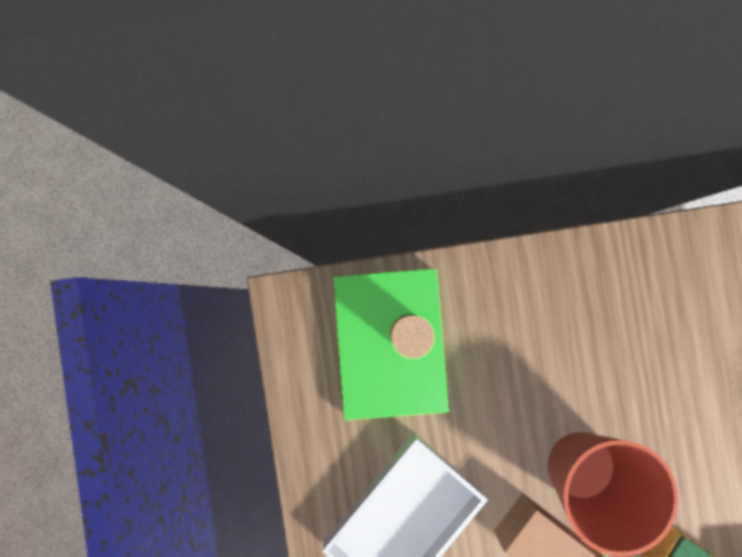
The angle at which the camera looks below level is 88 deg.
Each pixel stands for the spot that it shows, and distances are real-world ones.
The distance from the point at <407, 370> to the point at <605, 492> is 22 cm.
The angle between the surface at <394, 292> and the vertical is 90 deg.
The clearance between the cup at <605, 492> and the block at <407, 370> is 10 cm.
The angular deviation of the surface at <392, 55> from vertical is 0 deg.
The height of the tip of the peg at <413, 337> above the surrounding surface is 6 cm.
